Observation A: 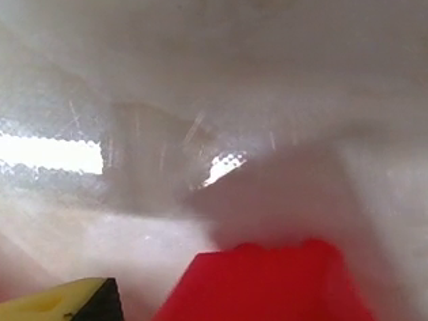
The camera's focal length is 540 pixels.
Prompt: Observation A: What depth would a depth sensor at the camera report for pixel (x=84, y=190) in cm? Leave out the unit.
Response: 11.0

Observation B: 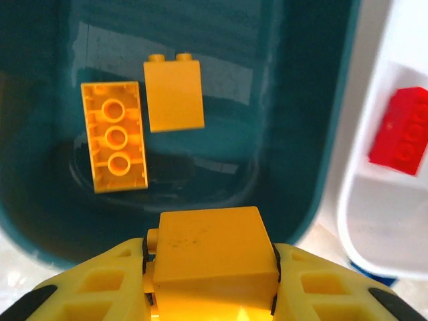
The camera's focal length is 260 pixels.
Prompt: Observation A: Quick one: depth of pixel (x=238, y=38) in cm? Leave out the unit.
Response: 9.0

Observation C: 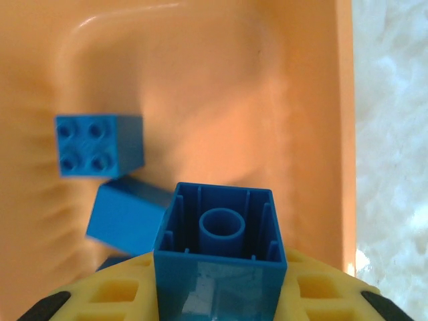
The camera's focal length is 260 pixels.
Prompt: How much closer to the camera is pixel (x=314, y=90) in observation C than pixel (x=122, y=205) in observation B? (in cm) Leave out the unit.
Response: 5.1

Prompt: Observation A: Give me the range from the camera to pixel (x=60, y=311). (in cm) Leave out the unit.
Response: 8.2

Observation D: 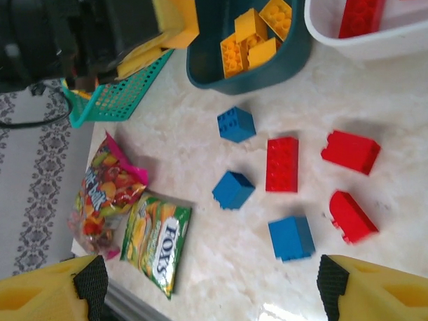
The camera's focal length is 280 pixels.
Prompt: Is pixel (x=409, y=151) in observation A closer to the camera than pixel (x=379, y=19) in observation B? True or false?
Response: True.

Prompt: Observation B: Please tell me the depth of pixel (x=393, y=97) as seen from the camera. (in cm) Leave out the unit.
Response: 21.2

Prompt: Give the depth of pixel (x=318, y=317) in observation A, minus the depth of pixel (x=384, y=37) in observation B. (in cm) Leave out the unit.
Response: -4.6

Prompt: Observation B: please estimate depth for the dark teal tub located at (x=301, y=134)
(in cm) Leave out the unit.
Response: 16.8

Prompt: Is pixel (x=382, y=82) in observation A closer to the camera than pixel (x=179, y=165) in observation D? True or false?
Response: True.

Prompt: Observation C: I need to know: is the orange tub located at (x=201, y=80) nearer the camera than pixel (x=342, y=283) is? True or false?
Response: False.

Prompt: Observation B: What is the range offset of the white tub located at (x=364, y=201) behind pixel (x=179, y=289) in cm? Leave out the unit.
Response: 15.2

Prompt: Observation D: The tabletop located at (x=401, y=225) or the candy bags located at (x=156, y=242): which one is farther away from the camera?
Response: candy bags

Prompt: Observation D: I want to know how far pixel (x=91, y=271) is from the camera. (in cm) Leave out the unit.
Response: 8.3

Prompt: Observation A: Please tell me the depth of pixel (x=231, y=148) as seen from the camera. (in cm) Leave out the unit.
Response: 10.1

